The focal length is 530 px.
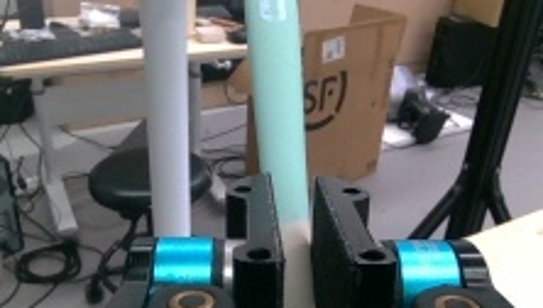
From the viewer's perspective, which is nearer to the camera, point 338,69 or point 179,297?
point 179,297

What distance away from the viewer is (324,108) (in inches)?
77.31

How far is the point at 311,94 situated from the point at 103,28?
2.425 feet

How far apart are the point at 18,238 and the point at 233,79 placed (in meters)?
1.54

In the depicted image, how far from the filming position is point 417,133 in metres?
2.59

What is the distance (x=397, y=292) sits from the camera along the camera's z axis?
0.08 metres

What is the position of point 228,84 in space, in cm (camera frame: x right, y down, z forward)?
(-23.8, -37.6, 291.9)

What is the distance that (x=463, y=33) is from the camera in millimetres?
3191

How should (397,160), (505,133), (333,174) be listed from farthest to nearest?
(397,160)
(333,174)
(505,133)

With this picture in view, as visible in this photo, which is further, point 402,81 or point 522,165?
point 402,81

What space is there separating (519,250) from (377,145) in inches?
58.32

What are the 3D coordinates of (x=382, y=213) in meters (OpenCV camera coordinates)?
(0.417, 0.229, 2.017)

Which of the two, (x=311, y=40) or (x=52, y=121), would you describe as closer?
(x=311, y=40)

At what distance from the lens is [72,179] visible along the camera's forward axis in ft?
7.10

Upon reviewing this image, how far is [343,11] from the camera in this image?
2.98 m

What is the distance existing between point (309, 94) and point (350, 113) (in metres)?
0.25

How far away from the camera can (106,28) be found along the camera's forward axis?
1.76m

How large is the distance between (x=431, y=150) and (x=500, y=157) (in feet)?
3.08

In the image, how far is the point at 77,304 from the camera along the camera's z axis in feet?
4.95

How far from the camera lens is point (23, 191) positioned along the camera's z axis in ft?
6.48

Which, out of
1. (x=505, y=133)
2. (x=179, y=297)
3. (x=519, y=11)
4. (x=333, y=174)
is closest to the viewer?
(x=179, y=297)

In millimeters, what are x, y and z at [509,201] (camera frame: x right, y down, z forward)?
(945, 193, 2150)

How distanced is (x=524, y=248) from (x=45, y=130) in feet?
5.43
